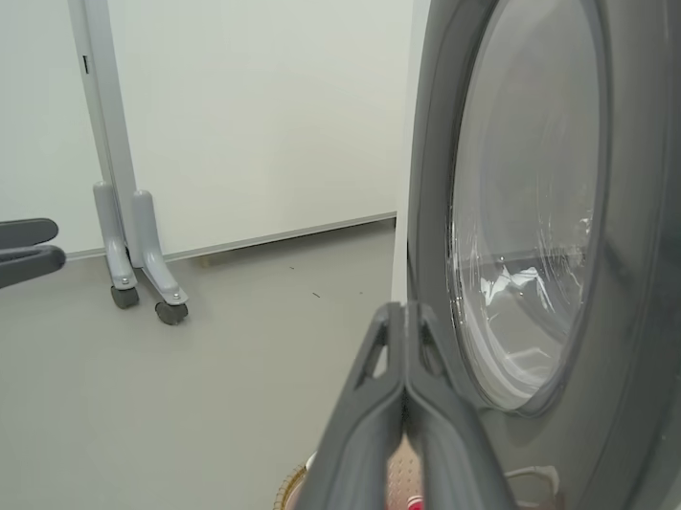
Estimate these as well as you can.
How far back from the lens is the spot at pixel column 191, row 333? A rough figure will do. Tell me briefly. Answer: It's roughly 987 mm from the lens.
Camera distance of the spot at pixel column 23, row 509? A rough figure will do. Tell me briefly. Answer: It's about 589 mm away.
distance from camera to the spot at pixel column 283, row 333? A rough figure will do. Tell me briefly. Answer: Depth: 988 mm.
